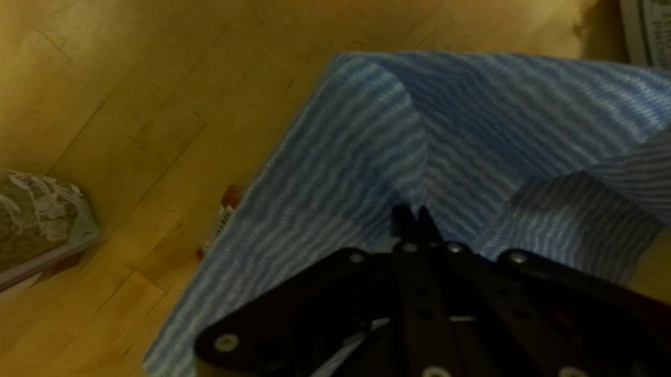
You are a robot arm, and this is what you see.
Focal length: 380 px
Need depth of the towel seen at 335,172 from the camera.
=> 0.167 meters
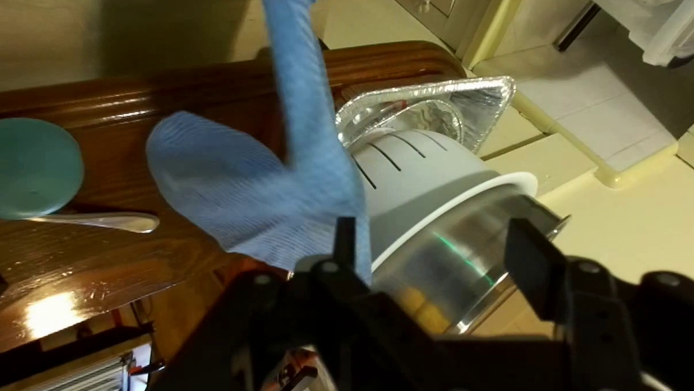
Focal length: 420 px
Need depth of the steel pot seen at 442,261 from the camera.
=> 0.341 meters
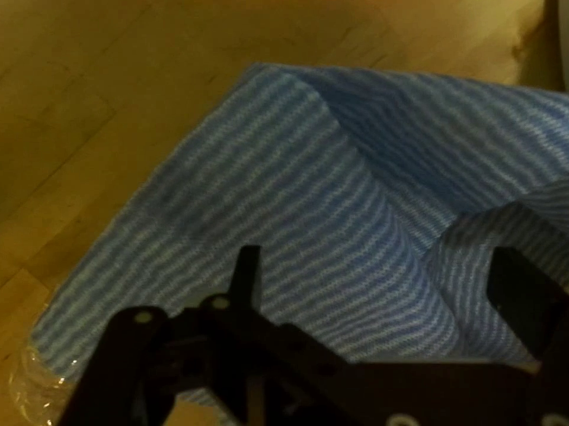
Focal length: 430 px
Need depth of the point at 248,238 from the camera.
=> 0.171 meters
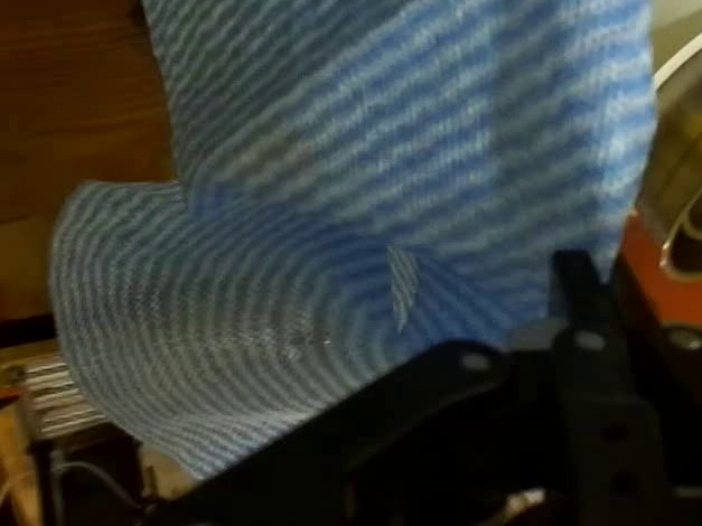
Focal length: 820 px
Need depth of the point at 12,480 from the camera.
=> 1.785 meters
